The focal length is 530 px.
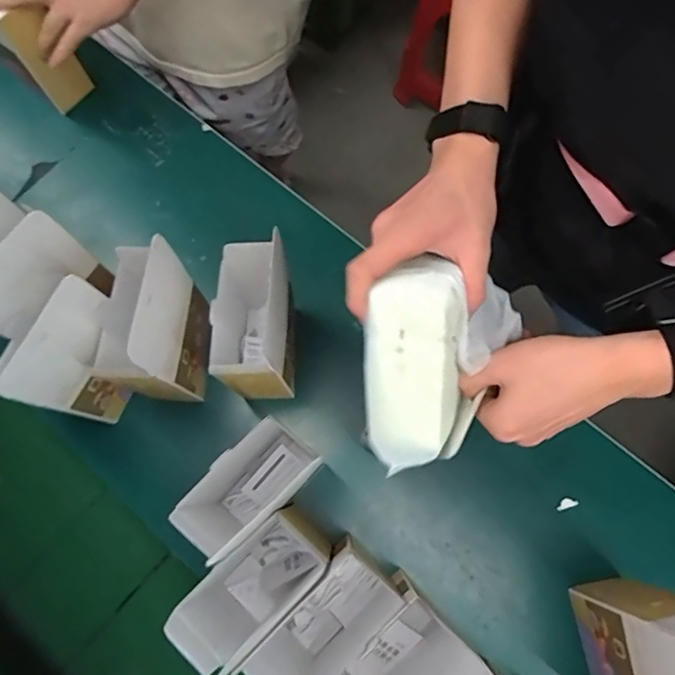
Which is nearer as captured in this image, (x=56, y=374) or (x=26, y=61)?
(x=56, y=374)

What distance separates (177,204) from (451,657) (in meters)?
0.629

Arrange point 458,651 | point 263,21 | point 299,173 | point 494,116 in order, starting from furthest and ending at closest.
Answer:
point 299,173, point 263,21, point 458,651, point 494,116

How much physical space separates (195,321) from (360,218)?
1074mm

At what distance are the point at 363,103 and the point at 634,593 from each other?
1417mm

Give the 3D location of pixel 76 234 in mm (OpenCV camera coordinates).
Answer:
(-345, -136, 700)

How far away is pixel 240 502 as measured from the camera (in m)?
0.607

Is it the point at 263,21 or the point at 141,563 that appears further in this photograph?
the point at 263,21

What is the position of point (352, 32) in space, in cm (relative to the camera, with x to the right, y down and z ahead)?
(4.3, -88.7, 153.7)

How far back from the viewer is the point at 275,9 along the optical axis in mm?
757

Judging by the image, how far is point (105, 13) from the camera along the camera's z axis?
2.096ft

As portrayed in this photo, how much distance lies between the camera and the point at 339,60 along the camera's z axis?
1.524 m

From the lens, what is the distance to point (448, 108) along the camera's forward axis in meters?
0.426

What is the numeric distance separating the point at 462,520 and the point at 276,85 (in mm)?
758

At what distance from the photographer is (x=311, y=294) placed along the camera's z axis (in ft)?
2.275

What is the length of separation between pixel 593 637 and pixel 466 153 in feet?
1.634

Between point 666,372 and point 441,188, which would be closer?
point 666,372

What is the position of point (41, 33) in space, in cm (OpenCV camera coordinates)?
(-36.3, -37.3, 65.0)

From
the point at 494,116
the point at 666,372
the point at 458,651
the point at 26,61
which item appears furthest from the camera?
the point at 26,61

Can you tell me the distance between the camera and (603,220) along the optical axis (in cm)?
43.6

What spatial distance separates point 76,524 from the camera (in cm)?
63.0

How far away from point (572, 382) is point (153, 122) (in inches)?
26.77

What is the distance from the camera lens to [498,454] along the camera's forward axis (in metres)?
0.668
